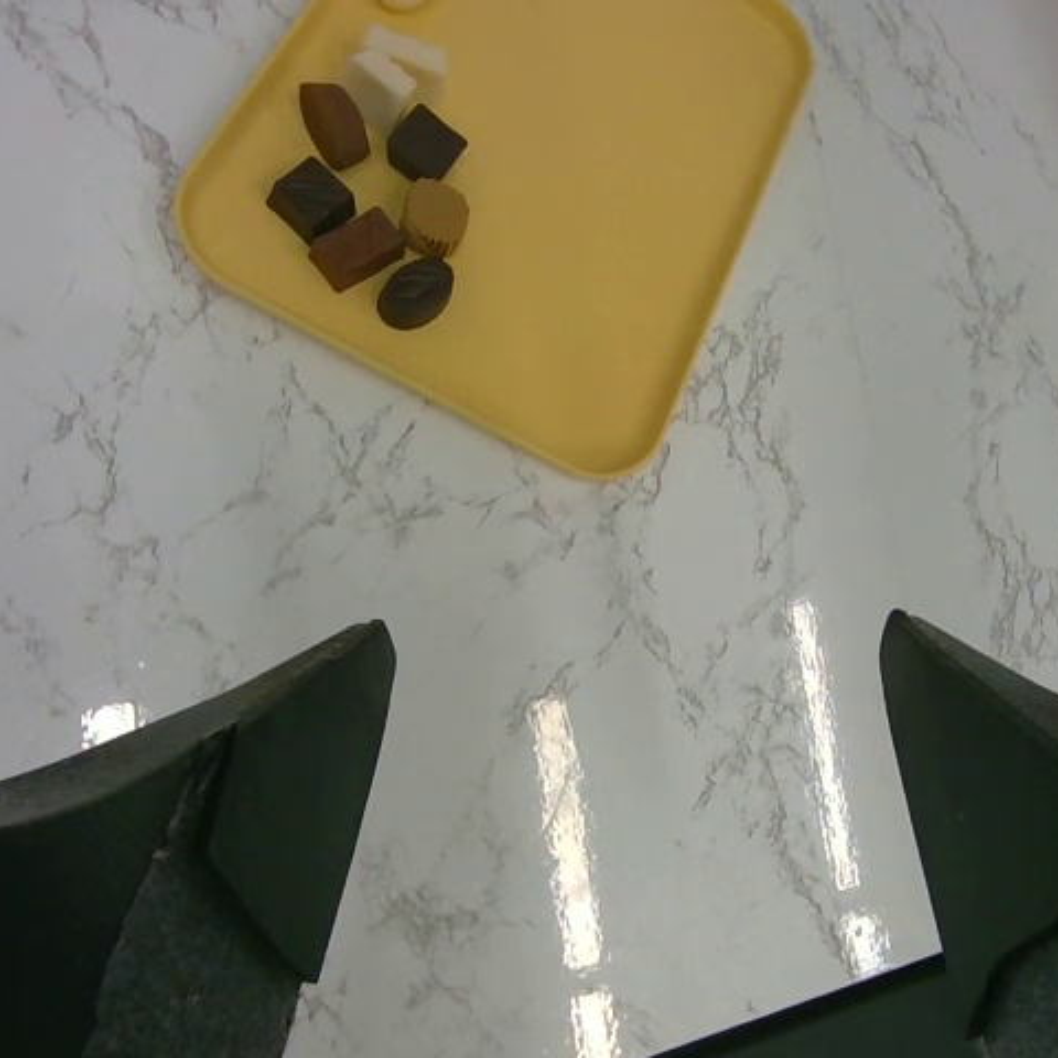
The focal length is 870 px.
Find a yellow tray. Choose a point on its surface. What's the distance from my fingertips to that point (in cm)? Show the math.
Where the fingertips would meet: pixel (630, 639), depth ≈ 14.9 cm
Yellow tray: pixel (624, 122), depth ≈ 43.3 cm
Ahead = object depth − fingertip depth = 43.3 − 14.9 = 28.4 cm
Right of the fingertips ≈ -0.6 cm
Down from the fingertips ≈ -22.5 cm
Total distance = √(ahead² + right² + down²) = √(28.4² + (-0.6)² + (-22.5)²) = 36.2 cm
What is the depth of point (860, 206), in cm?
48.8
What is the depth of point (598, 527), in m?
0.388
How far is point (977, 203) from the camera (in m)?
0.527
